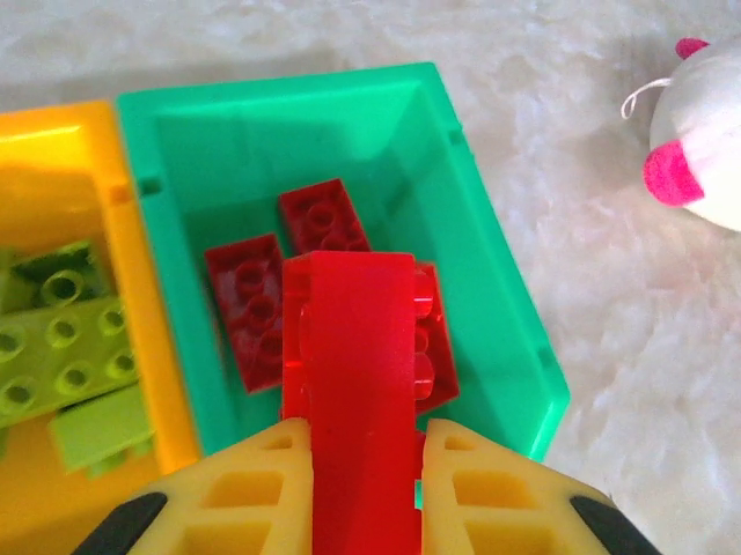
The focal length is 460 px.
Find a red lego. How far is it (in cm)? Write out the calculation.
Position in the image: (246, 268)
Edge pixels: (239, 241), (275, 385)
Size in pixels = sqrt((275 - 239)**2 + (385 - 241)**2) = 148 px
True size ~ 6.4 cm
Distance = focal length * true size / size in pixels = 460 * 6.4 / 148 = 19.9 cm
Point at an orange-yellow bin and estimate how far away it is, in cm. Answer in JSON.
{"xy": [65, 182], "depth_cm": 16.5}
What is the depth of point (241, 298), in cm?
19.6
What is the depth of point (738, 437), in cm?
26.6
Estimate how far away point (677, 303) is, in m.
0.281
